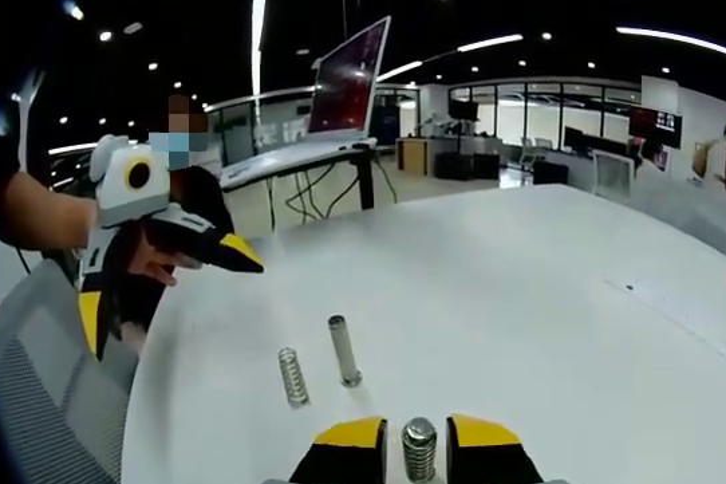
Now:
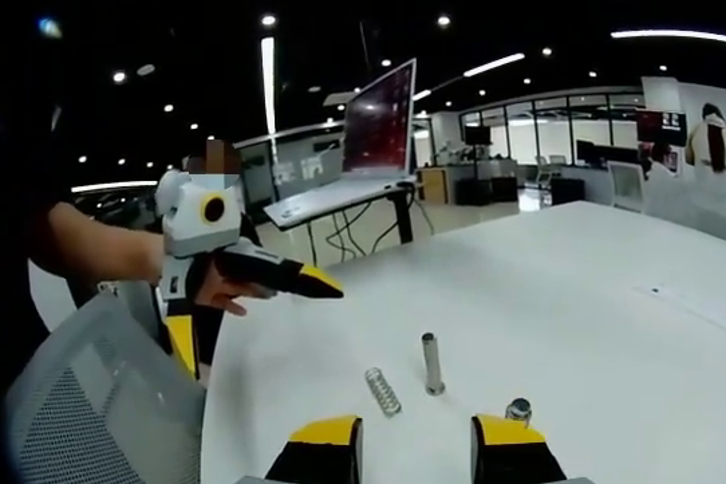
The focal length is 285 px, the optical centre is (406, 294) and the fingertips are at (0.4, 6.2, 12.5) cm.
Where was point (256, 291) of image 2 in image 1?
[183, 261]
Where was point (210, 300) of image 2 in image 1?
[144, 269]
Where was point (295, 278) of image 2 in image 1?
[217, 249]
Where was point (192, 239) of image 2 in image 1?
[118, 207]
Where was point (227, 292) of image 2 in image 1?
[158, 261]
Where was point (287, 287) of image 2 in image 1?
[209, 259]
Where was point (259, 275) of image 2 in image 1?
[184, 244]
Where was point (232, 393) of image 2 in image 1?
[160, 364]
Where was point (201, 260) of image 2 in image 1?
[130, 228]
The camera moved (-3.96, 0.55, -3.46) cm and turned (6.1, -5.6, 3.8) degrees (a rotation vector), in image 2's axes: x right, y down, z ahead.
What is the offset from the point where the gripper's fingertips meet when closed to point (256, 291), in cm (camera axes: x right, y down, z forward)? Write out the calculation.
Match in image 1: (183, 261)
Lens distortion: too large to triangulate
Depth by eye ≈ 27.5 cm
Right of the camera ≈ -16.1 cm
Down from the camera ≈ -0.3 cm
Offset = (right, down, depth) - fingertips = (-16.1, -0.3, 27.5) - (0.4, 6.2, 12.5) = (-16.5, -6.5, 15.0) cm
If I closed now, would that point be between the fingertips? no
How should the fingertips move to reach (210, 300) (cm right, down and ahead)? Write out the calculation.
Match in image 1: (144, 269)
Lens distortion: too large to triangulate
Depth by eye ≈ 26.0 cm
Right of the camera ≈ -21.6 cm
Down from the camera ≈ 0.8 cm
Offset = (right, down, depth) - fingertips = (-21.6, 0.8, 26.0) - (0.4, 6.2, 12.5) = (-22.0, -5.4, 13.5) cm
If I closed now, would that point be between the fingertips? no
